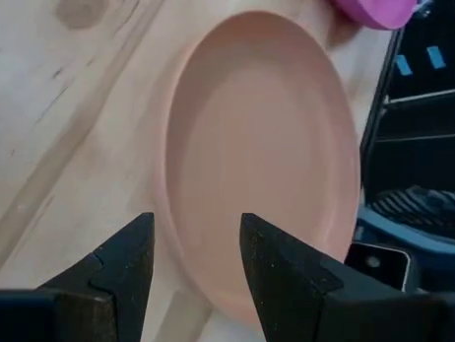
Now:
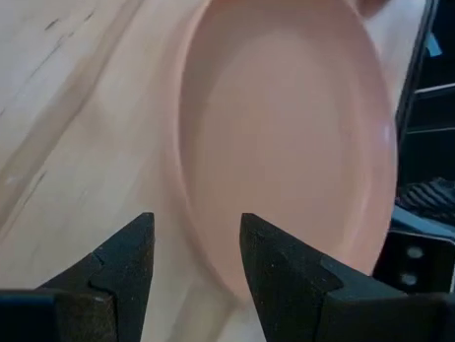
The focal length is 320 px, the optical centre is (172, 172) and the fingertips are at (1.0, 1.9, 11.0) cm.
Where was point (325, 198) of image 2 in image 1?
[296, 213]
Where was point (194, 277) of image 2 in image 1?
[177, 285]
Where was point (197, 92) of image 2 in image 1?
[183, 123]
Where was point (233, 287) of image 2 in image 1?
[210, 296]
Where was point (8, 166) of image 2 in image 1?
[20, 193]
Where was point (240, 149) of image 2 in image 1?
[220, 172]
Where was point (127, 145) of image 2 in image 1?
[121, 173]
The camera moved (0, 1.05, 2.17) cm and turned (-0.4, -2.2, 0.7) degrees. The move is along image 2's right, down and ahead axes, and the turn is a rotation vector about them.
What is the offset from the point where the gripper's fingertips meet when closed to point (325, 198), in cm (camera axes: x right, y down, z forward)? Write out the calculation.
Same point in image 1: (296, 213)
Lens distortion: small
With the camera's turn undone = (296, 213) rotated by (0.4, 2.2, -0.7) degrees = (311, 210)
Shift in x = 311 − 325 = -14 px
Pixels from centre = 311 − 172 = 139 px
Depth = (focal length × move right − pixels from centre × move ahead) ÷ shift = (320 × 0 − 139 × 2.17) ÷ (-14) = (0 − 301.63) ÷ (-14) = -301.63 ÷ (-14) = 21.5 cm
Right of the camera = (x − centre x) × depth ÷ focal length = (325 − 172) × 21.5 ÷ 320 = 10.3 cm
Down from the camera = (y − centre y) × depth ÷ focal length = (198 − 172) × 21.5 ÷ 320 = 1.7 cm
Offset = (right, down, depth) − fingertips = (10.3, 1.7, 21.5) − (1.0, 1.9, 11.0) = (9.3, -0.2, 10.5) cm
Between the fingers? no
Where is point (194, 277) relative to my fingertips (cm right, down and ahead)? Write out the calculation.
Same point in image 1: (177, 285)
Lens distortion: small
With the camera's turn undone = (177, 285) rotated by (0.4, 2.2, -0.7) degrees = (191, 283)
Shift in y = 283 − 277 = 6 px, too small to triangulate
Depth ≈ 14.8 cm
Right of the camera = (x − centre x) × depth ÷ focal length = (194 − 172) × 14.8 ÷ 320 = 1.0 cm
Down from the camera = (y − centre y) × depth ÷ focal length = (277 − 172) × 14.8 ÷ 320 = 4.9 cm
Offset = (right, down, depth) − fingertips = (1.0, 4.9, 14.8) − (1.0, 1.9, 11.0) = (0.0, 3.0, 3.8) cm
Between the fingers? no
